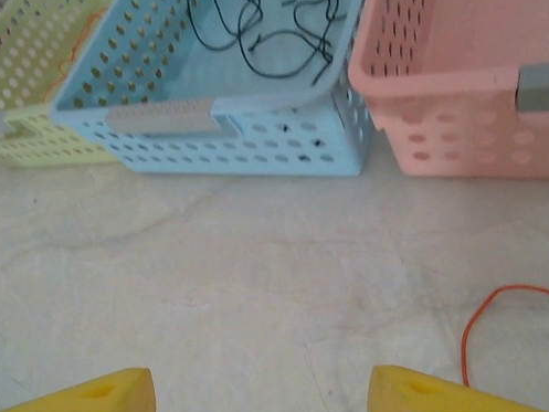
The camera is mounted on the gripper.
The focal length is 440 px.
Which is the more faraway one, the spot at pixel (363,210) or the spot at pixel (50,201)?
spot at pixel (50,201)

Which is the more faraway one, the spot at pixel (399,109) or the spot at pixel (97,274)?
spot at pixel (97,274)

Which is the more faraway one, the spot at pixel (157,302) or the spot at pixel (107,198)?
spot at pixel (107,198)

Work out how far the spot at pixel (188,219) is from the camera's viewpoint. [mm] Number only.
307

